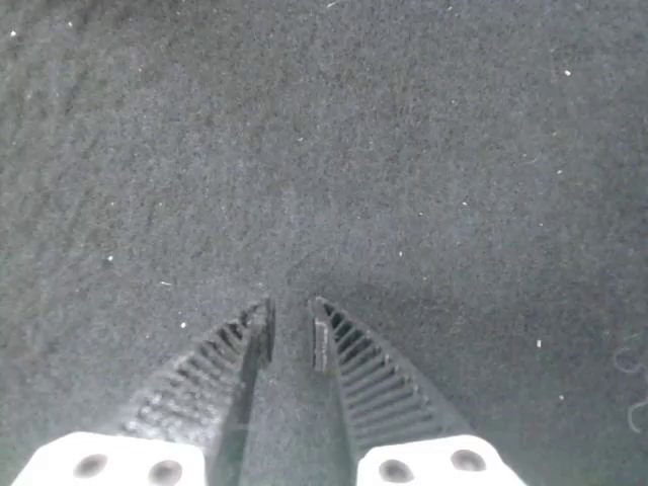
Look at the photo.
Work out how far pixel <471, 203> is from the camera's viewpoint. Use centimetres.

Approx. 14.8 centimetres.

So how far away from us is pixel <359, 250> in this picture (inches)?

Approx. 5.9 inches.

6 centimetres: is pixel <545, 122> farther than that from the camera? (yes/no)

Yes.

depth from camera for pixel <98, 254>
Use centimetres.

Approx. 16.0 centimetres.

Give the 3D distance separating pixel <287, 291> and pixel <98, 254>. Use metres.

Approx. 0.067 metres.

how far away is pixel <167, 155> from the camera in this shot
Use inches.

Approx. 6.2 inches.

